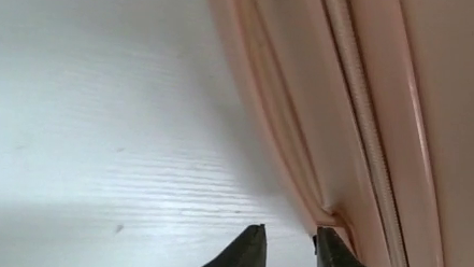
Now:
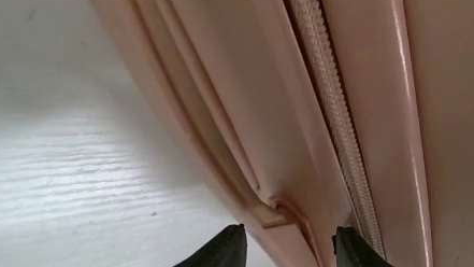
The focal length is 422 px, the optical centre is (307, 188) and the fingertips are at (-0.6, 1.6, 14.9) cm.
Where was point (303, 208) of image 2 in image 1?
[351, 215]
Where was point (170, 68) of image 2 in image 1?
[266, 95]
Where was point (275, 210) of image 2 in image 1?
[331, 217]
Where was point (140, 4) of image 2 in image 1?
[254, 54]
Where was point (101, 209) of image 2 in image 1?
[200, 199]
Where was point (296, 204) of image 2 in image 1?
[346, 211]
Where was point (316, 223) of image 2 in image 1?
[359, 231]
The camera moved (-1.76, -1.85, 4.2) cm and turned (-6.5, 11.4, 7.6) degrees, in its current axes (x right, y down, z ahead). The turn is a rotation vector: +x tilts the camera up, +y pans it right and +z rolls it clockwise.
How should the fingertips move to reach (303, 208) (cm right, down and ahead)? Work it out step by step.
In image 1: (351, 215)
Lens distortion: small
With the camera's turn undone = (351, 215) rotated by (6.5, -11.4, -7.6) degrees = (267, 167)
Disparity in y = 167 - 208 = -41 px
Pixels from centre = 167 - 188 = -21 px
Depth = (focal length × move down - pixels from centre × move ahead) / disparity = (422 × (-1.85) - (-21) × 4.2) / (-41) = (-780.7 - (-88.2)) / (-41) = -692.5 / (-41) = 16.9 cm
Right of the camera = (x - centre x) × depth / focal length = (303 - 307) × 16.9 / 422 = -0.2 cm
Down from the camera = (y - centre y) × depth / focal length = (208 - 188) × 16.9 / 422 = 0.8 cm
Offset = (right, down, depth) - fingertips = (-0.2, 0.8, 16.9) - (-0.6, 1.6, 14.9) = (0.4, -0.8, 2.0) cm
Would the fingertips close on that exact spot? no
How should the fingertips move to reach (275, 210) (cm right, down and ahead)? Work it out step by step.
In image 1: (331, 217)
Lens distortion: small
With the camera's turn undone = (331, 217) rotated by (6.5, -11.4, -7.6) degrees = (247, 171)
Disparity in y = 171 - 210 = -39 px
Pixels from centre = 171 - 188 = -17 px
Depth = (focal length × move down - pixels from centre × move ahead) / disparity = (422 × (-1.85) - (-17) × 4.2) / (-39) = (-780.7 - (-71.4)) / (-39) = -709.3 / (-39) = 18.2 cm
Right of the camera = (x - centre x) × depth / focal length = (275 - 307) × 18.2 / 422 = -1.4 cm
Down from the camera = (y - centre y) × depth / focal length = (210 - 188) × 18.2 / 422 = 0.9 cm
Offset = (right, down, depth) - fingertips = (-1.4, 0.9, 18.2) - (-0.6, 1.6, 14.9) = (-0.8, -0.7, 3.3) cm
Would the fingertips close on that exact spot? no
